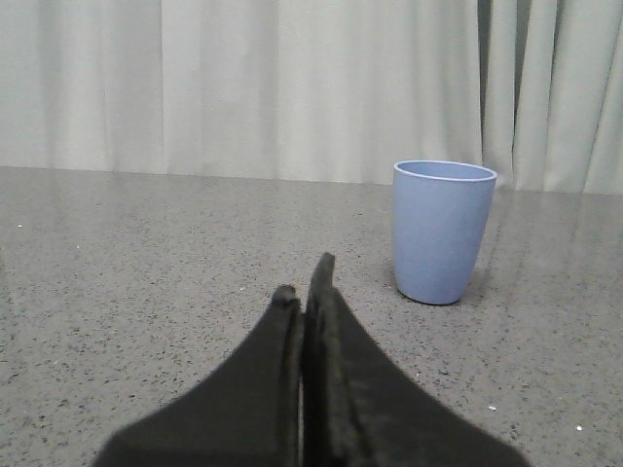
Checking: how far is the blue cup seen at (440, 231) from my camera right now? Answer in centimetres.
I'd say 35.5 cm.
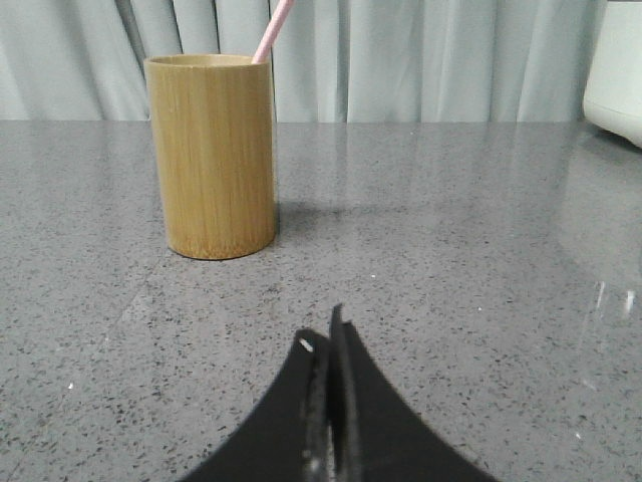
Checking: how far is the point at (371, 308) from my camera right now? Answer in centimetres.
I'd say 29.1 cm.
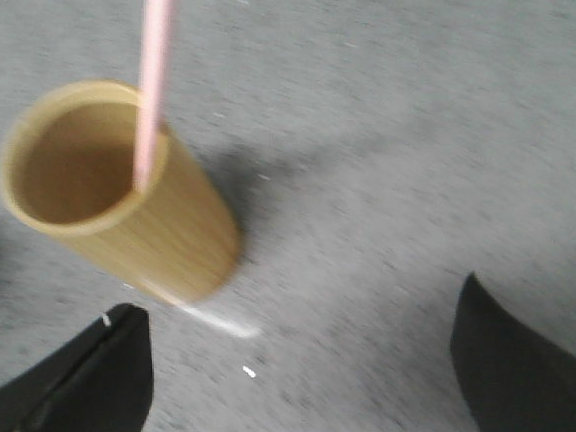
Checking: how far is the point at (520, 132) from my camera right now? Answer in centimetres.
I'd say 33.8 cm.
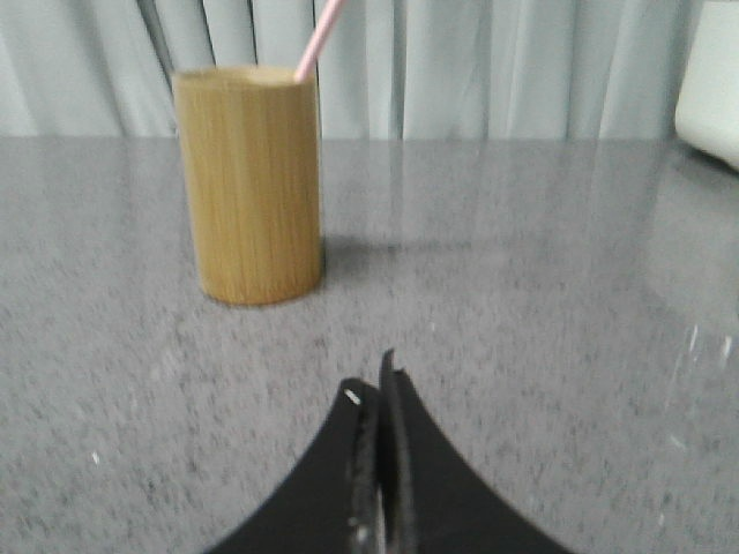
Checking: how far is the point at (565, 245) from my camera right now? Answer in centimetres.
I'd say 43.5 cm.
